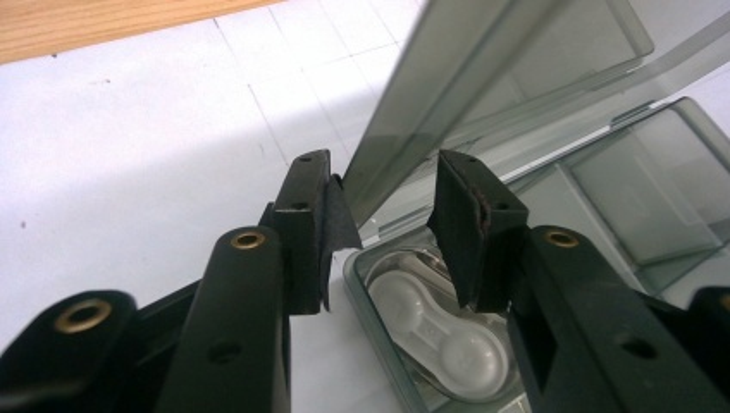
> At what distance from the camera does the spot at (183, 234) appear?
0.163 meters.
> So how far away from us is the spot at (457, 312) in this picture?
0.131 meters.
> Say whether the spot at (300, 355) sits closer to the lens than the spot at (111, 298) does. (Y/N)
N.
> Figure out whether the spot at (326, 42) or the spot at (572, 295) is nearer the camera.
The spot at (572, 295).
